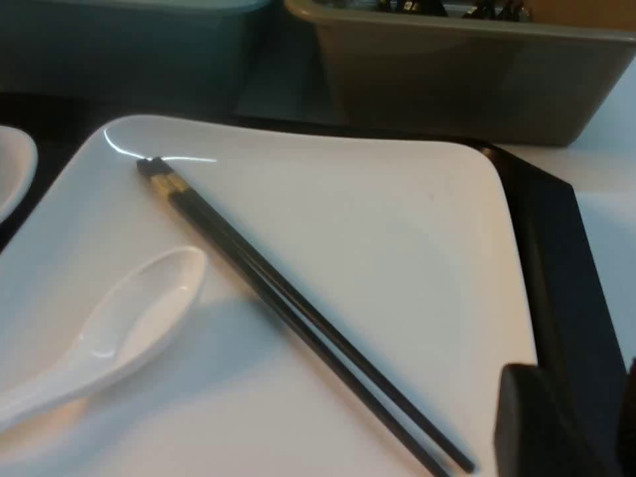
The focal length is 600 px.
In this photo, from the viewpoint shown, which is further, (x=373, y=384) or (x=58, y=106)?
(x=58, y=106)

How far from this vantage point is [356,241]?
0.339 m

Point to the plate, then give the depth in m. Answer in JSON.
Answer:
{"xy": [381, 218], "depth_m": 0.350}

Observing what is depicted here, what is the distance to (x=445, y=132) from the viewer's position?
0.415m

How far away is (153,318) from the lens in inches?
11.16

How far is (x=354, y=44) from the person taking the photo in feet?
1.158

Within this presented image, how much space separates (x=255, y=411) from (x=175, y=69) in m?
0.235

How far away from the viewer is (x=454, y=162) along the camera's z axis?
14.35 inches

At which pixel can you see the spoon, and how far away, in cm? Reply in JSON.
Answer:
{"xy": [130, 320], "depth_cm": 28.5}

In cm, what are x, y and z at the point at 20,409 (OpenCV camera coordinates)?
(-12.1, 7.0, 25.6)

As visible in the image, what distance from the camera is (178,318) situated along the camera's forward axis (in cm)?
27.9

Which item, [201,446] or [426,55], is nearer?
[201,446]

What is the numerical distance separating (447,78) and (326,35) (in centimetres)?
8.0

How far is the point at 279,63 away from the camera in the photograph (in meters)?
0.507

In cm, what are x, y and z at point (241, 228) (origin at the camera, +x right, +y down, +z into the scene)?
(-4.3, -0.5, 34.6)

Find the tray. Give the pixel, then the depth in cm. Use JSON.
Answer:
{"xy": [560, 265], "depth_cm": 31.3}

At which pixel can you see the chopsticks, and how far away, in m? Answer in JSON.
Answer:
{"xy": [307, 310], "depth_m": 0.300}

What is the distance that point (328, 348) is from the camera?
28.6 centimetres

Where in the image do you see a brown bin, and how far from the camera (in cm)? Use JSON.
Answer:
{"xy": [480, 73], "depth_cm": 36.8}

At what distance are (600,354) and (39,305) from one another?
271 mm

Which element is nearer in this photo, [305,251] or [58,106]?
[305,251]

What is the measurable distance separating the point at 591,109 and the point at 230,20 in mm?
238
